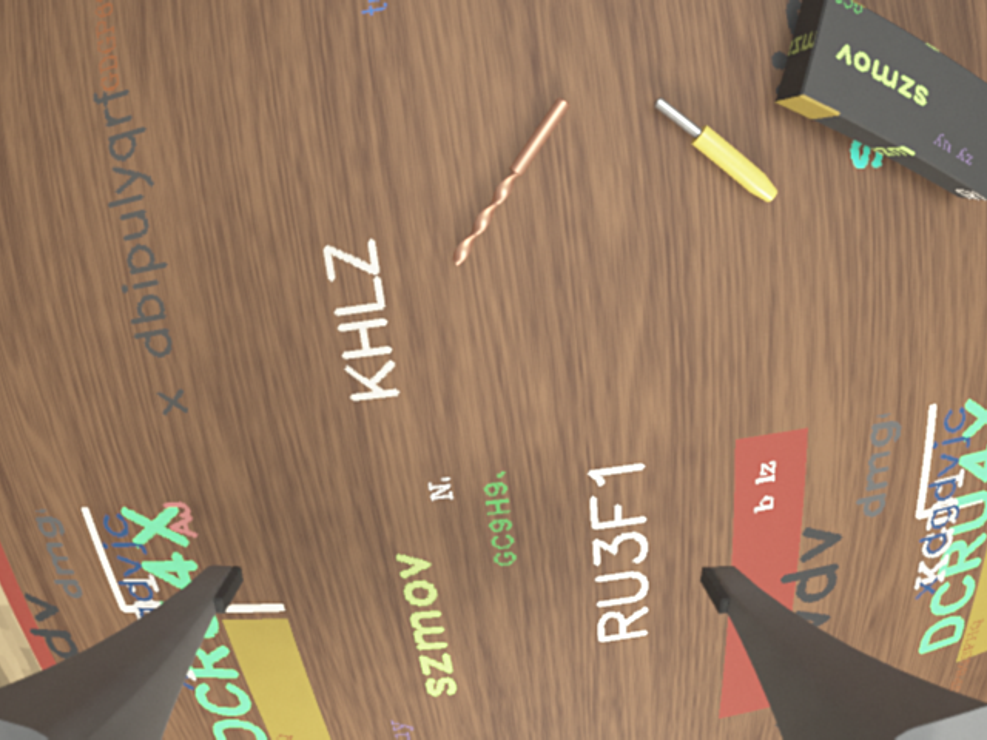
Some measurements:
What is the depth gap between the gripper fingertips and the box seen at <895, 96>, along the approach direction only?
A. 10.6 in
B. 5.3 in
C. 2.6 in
C

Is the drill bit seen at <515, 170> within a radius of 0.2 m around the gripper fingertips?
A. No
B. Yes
B

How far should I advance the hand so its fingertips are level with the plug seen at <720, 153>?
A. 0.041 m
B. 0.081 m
B

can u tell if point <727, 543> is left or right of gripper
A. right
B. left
A

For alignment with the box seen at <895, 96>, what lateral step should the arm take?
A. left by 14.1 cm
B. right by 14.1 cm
B

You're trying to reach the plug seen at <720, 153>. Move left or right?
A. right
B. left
A

